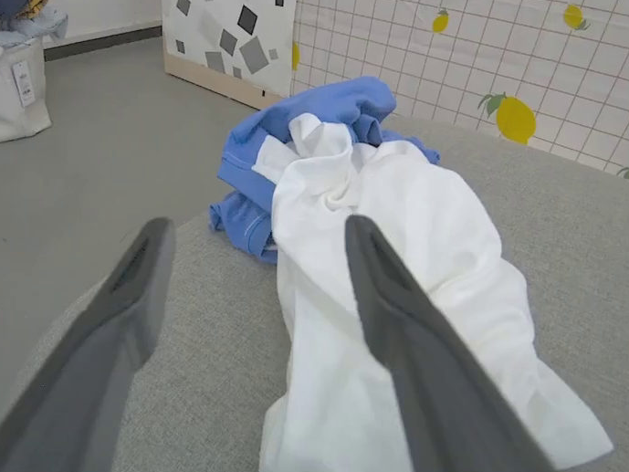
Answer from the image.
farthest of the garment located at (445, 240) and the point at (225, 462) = The garment located at (445, 240).
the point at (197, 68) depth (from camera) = 144.0 centimeters.
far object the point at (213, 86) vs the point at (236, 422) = The point at (213, 86).
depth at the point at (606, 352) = 28.9 centimeters.
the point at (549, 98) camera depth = 94.7 centimeters.
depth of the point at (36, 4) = 97.7 centimeters.
